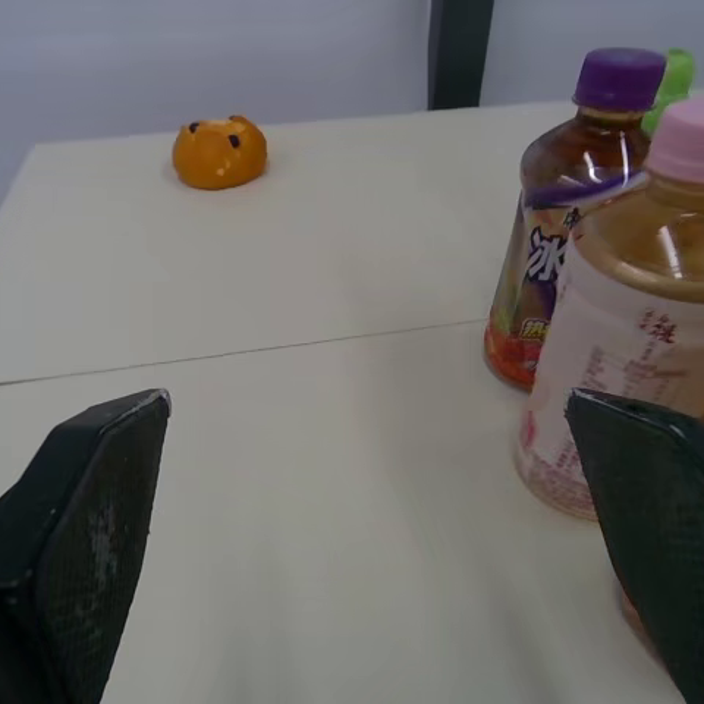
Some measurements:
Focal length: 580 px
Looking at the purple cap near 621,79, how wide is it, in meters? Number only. 0.028
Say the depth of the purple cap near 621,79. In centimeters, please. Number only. 21.0
